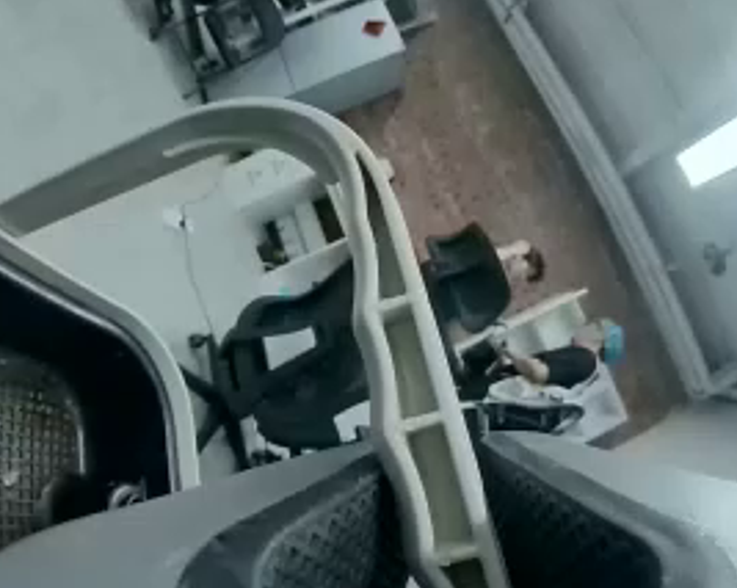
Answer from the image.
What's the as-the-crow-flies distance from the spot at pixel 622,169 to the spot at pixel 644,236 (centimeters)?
52 cm
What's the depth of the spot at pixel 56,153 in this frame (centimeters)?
116 cm
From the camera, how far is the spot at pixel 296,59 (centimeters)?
270 cm
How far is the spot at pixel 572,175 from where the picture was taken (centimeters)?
289 cm
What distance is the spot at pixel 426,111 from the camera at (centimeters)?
311 cm
